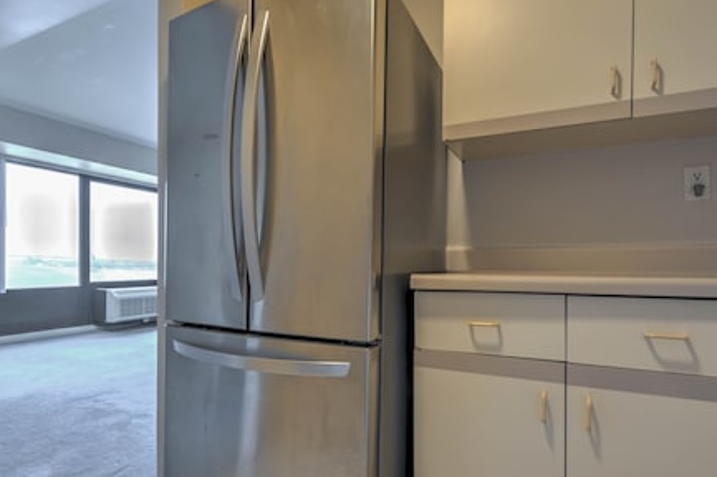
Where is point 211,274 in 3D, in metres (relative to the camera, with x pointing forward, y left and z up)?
(1.36, 0.49, -0.12)

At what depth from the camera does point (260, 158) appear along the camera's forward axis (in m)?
1.27

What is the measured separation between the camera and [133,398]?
9.31 feet

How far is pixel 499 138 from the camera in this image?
157 centimetres

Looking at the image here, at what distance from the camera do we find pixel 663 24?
133 centimetres

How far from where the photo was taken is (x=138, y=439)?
2.18m

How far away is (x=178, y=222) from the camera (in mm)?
1451

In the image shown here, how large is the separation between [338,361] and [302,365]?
0.36ft

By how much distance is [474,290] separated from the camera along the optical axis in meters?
1.24

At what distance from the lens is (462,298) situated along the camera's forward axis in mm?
1261

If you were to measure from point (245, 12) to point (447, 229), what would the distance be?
1.15 metres

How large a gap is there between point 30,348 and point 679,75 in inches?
219

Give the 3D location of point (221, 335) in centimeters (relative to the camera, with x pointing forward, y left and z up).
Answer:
(133, 45, -31)

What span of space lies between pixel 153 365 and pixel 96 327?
2.31 m

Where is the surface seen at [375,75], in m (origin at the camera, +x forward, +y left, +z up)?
(1.18, -0.04, 0.43)

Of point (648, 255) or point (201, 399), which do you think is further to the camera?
point (648, 255)

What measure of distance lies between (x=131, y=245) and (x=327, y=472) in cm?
602

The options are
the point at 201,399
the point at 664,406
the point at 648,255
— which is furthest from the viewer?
the point at 648,255

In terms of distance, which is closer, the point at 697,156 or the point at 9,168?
the point at 697,156

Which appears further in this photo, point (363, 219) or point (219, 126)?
point (219, 126)

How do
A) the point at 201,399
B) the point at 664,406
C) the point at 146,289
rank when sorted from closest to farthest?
the point at 664,406, the point at 201,399, the point at 146,289

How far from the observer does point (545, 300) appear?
117cm

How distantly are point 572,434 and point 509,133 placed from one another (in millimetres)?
944
